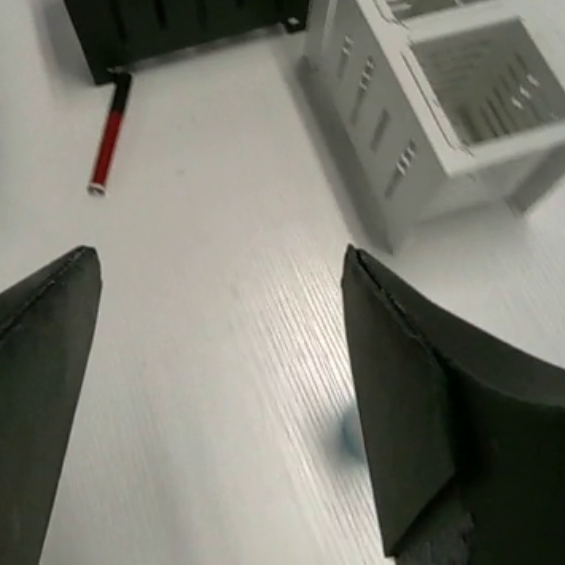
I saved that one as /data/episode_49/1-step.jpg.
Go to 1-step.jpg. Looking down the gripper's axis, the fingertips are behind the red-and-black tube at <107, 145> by 24.9 cm.
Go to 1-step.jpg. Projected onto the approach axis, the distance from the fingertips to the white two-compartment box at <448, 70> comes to 24.0 cm.
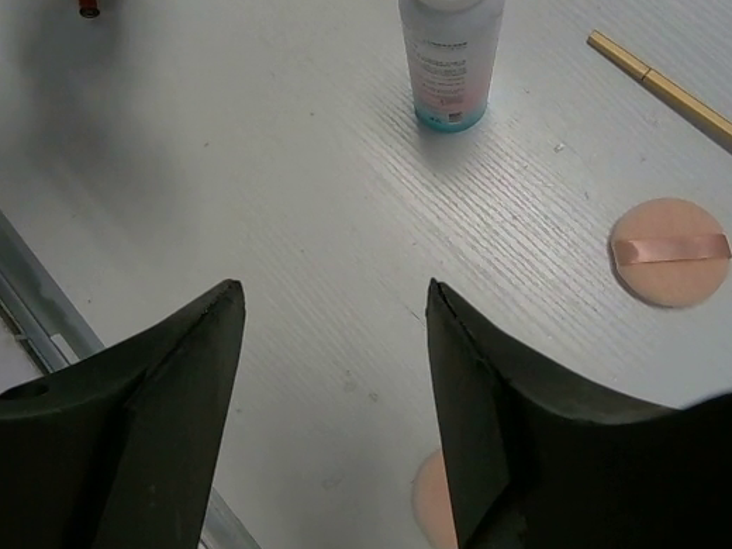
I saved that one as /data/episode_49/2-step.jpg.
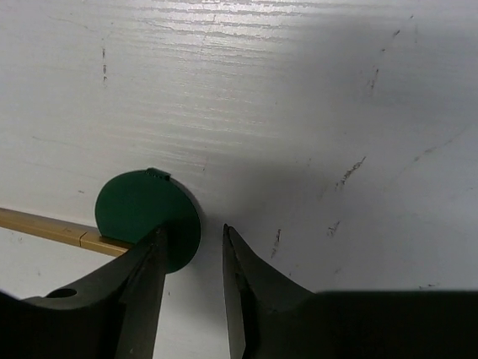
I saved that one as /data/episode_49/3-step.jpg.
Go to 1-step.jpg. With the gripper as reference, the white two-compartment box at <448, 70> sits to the right.
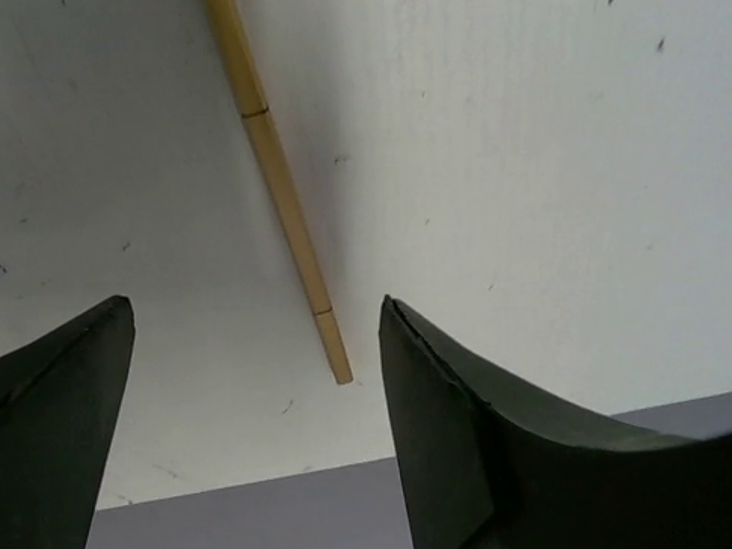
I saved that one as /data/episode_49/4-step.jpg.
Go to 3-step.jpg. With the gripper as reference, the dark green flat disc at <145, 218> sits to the left.
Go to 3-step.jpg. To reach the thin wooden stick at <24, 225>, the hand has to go left.
